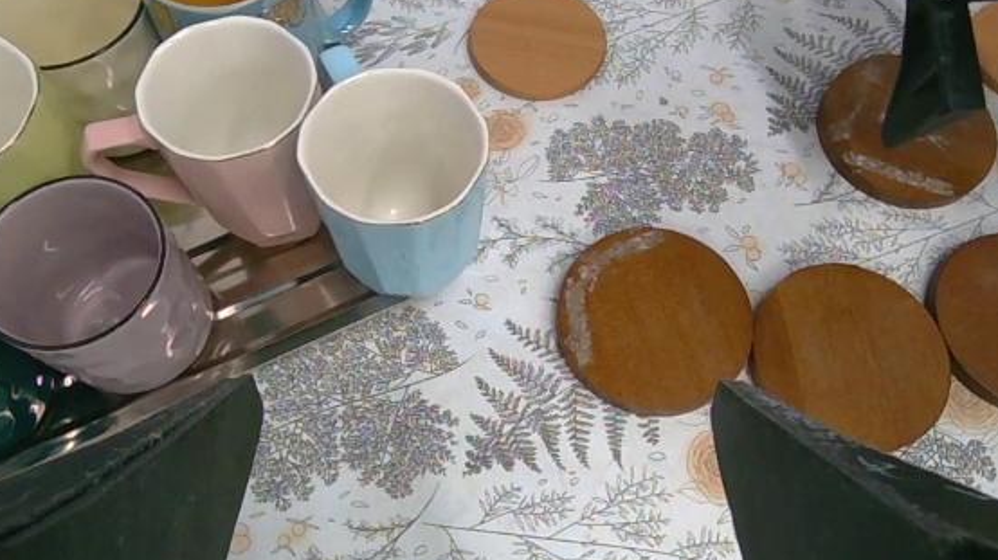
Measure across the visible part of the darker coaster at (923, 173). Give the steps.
Actual size ≈ 10.6 cm
Opposite edges: (828, 91), (976, 186)
Apparent size = √((976 − 828)² + (186 − 91)²) = 176 px
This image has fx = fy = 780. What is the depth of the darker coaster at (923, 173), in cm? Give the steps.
Distance = focal length × actual size ÷ apparent size = 780 × 10.6 ÷ 176 = 47.0 cm
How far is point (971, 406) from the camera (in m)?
0.426
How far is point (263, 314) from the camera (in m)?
0.435
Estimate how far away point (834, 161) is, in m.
0.479
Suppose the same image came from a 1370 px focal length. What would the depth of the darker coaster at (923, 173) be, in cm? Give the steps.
Distance = focal length × actual size ÷ apparent size = 1370 × 10.6 ÷ 176 = 82.5 cm
